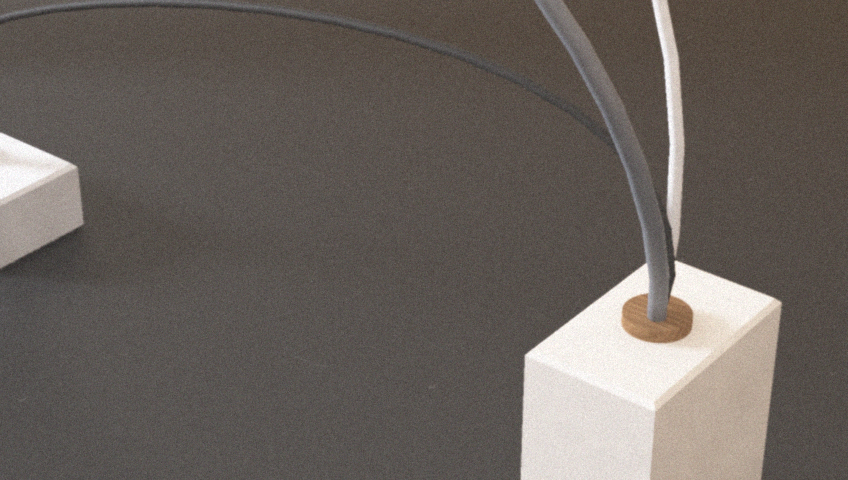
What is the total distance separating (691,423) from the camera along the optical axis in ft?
2.128

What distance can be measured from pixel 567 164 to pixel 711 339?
32.3cm

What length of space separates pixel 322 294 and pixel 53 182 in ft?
0.463

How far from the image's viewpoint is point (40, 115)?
101.5cm

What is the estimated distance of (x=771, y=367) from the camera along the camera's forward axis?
691 mm

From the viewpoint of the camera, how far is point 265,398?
790mm

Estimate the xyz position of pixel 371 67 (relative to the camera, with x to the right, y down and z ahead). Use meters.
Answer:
(-0.030, -0.098, 1.067)

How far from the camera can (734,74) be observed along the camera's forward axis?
1060mm

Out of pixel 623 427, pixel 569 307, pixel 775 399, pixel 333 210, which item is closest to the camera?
pixel 623 427

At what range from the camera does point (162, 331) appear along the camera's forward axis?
0.833m

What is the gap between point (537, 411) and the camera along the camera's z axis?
657 mm

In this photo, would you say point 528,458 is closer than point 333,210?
Yes

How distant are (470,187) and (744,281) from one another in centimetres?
15.4

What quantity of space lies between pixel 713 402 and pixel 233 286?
284 millimetres

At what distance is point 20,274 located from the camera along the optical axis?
874 millimetres

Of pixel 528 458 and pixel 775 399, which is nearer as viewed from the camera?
pixel 528 458

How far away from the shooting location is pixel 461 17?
3.697ft

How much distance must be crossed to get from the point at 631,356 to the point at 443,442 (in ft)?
0.462

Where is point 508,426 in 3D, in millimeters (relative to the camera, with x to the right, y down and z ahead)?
(35, 77, 773)

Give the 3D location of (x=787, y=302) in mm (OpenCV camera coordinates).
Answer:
(166, 29, 855)

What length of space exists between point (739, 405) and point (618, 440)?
0.209 ft

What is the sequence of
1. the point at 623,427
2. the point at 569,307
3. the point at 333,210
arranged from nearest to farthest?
the point at 623,427 < the point at 569,307 < the point at 333,210
